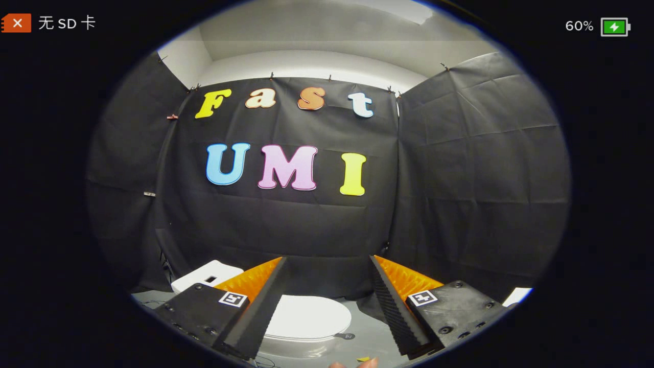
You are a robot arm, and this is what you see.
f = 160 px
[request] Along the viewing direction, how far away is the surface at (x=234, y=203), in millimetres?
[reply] 943 millimetres
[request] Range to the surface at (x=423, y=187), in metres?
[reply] 0.964 metres
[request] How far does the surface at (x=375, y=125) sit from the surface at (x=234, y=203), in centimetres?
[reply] 122.7 centimetres
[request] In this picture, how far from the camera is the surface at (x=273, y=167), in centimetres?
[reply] 101.6 centimetres
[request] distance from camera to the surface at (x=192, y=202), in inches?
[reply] 33.8 inches
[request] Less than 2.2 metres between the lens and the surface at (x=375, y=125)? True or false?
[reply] True
